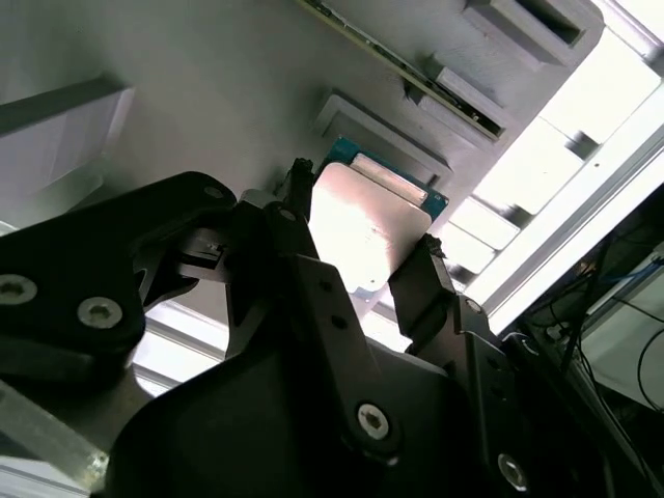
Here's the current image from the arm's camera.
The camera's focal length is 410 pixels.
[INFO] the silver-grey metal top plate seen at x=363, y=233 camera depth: 14 cm
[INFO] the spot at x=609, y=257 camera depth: 110 cm
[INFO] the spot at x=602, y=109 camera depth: 17 cm
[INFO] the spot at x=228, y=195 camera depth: 11 cm
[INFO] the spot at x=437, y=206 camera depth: 14 cm
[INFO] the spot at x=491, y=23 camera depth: 15 cm
